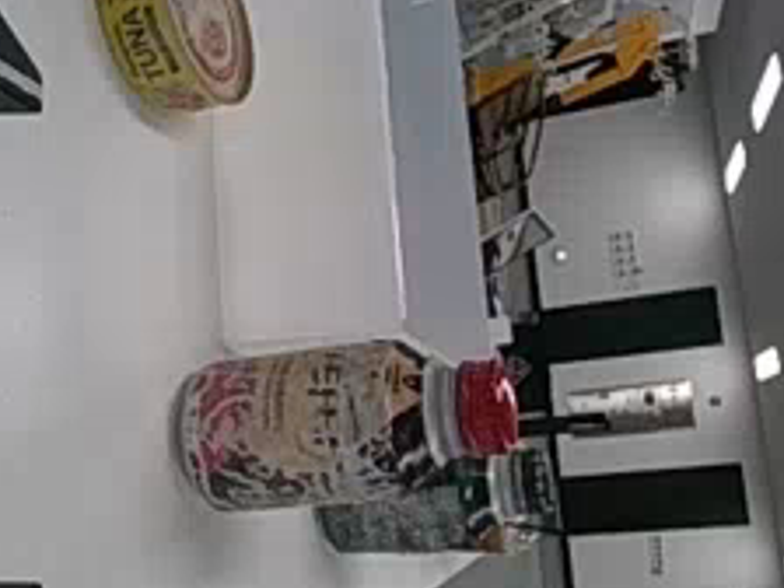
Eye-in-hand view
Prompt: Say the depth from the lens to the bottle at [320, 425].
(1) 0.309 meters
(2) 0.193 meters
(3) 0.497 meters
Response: (1)

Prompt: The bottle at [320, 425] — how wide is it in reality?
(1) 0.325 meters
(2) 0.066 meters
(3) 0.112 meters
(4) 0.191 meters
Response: (2)

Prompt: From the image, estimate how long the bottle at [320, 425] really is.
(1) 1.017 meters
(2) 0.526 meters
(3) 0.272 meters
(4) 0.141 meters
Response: (4)

